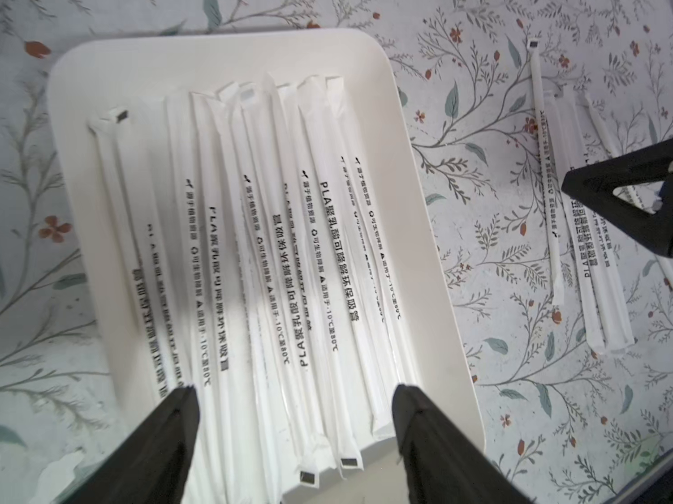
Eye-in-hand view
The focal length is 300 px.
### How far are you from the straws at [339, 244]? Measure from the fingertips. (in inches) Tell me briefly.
The straws at [339, 244] lies roughly 4.6 in from the fingertips.

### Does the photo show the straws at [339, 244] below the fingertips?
No.

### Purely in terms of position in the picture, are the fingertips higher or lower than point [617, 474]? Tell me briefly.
In the picture, the fingertips appear higher than point [617, 474].

